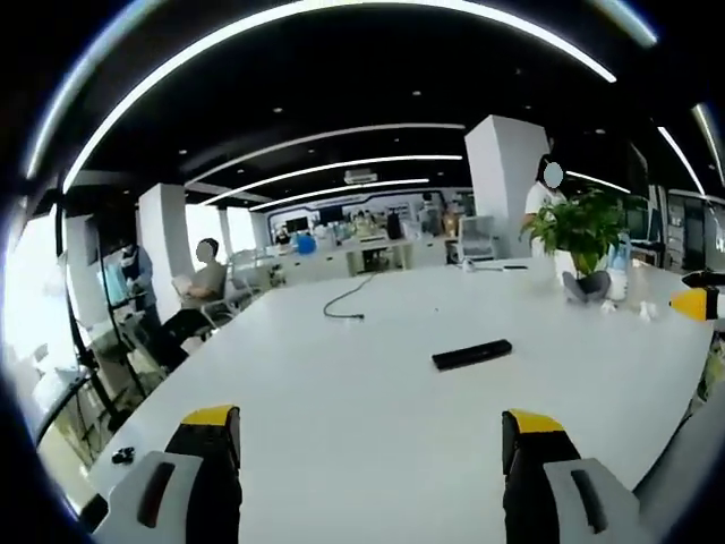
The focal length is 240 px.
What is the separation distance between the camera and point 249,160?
3441mm

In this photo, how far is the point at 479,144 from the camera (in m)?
2.906

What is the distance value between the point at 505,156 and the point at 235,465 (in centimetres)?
358.6

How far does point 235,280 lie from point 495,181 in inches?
146.36

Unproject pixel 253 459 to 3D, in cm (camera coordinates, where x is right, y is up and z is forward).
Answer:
(-15.3, -20.8, 21.8)

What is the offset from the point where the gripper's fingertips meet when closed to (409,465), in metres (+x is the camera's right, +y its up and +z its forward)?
(0.039, -0.135, 0.084)

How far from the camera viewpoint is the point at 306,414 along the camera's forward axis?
0.307 metres

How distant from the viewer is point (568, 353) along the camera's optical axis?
325mm

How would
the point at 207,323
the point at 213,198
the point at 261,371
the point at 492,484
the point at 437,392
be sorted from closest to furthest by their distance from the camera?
the point at 492,484
the point at 437,392
the point at 261,371
the point at 207,323
the point at 213,198

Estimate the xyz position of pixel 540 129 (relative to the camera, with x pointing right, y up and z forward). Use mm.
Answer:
(2450, 2425, 2266)

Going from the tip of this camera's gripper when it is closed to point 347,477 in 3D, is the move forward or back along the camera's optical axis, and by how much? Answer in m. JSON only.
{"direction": "forward", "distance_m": 0.075}

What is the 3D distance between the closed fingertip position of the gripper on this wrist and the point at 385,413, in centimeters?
20.7

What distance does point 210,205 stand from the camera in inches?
177.57

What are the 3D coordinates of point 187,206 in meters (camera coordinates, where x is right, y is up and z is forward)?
(-4.051, 1.871, 3.725)

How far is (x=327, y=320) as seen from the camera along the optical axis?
67.3cm

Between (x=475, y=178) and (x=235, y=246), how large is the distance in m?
5.154

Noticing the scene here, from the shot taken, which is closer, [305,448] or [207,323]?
[305,448]

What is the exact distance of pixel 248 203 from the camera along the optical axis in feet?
15.958

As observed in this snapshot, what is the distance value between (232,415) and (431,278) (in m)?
0.950

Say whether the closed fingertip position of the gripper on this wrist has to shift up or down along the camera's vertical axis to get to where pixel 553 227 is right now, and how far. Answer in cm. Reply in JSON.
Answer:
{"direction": "up", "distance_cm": 26.1}

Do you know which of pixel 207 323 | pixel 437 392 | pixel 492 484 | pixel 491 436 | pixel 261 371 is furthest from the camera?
pixel 207 323

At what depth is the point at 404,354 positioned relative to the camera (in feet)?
1.453

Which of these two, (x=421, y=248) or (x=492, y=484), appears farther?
(x=421, y=248)

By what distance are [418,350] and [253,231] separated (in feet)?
18.226

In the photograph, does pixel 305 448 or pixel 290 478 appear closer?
pixel 290 478

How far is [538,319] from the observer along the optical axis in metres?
0.473

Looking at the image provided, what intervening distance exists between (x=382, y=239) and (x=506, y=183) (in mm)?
2072
